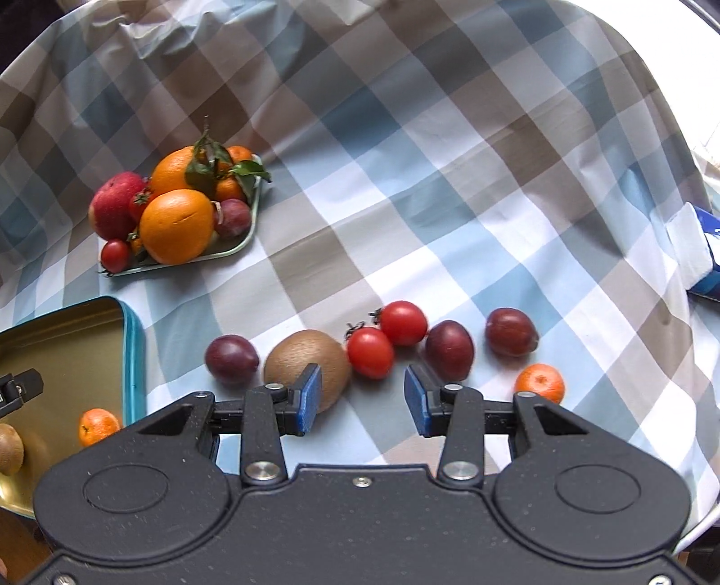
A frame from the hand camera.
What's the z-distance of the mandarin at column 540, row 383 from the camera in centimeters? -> 20.4
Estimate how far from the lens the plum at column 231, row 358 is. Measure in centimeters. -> 22.0
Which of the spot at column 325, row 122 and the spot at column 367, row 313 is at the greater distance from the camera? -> spot at column 325, row 122
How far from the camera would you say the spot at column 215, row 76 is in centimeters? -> 31.2
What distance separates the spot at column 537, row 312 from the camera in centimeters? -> 26.0
